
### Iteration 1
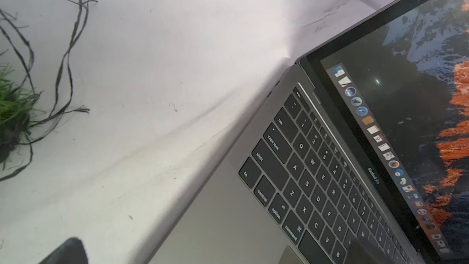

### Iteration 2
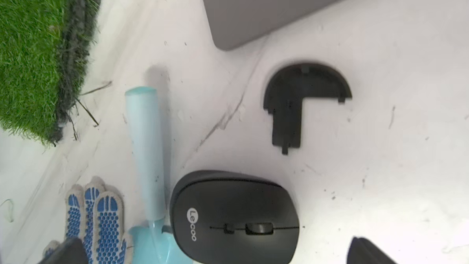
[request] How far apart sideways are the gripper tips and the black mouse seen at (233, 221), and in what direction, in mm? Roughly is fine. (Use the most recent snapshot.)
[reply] Roughly 9 mm right.
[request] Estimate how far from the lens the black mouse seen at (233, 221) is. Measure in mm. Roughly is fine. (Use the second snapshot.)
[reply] Maybe 180 mm.
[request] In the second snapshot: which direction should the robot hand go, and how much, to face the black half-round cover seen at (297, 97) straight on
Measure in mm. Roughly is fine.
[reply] Just 52 mm right and 11 mm up.
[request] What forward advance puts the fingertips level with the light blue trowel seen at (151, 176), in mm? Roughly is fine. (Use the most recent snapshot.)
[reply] Estimated 103 mm.
